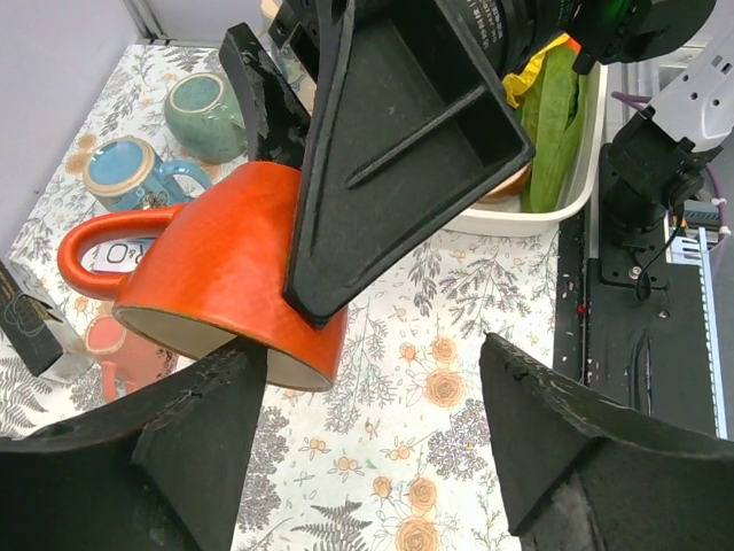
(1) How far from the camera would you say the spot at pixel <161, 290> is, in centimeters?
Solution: Depth: 11.6 cm.
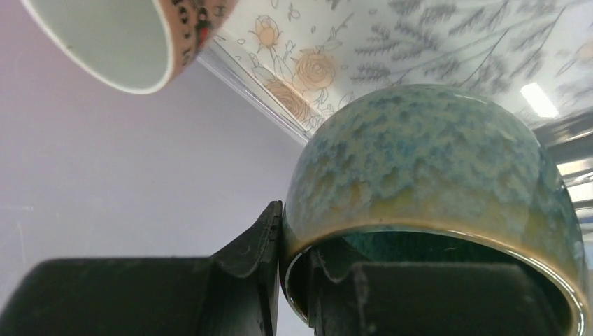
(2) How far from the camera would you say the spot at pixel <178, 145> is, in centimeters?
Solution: Depth: 22.8 cm.
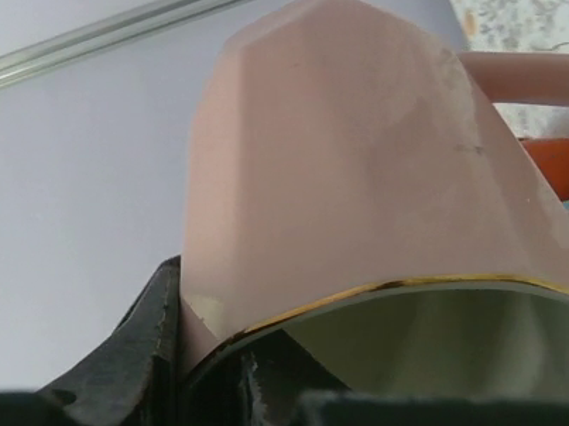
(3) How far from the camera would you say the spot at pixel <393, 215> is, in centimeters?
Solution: Depth: 11.0 cm.
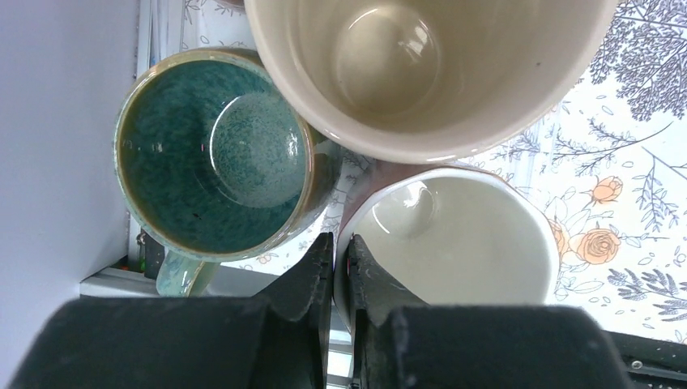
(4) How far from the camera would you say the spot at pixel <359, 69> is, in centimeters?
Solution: Depth: 21.9 cm.
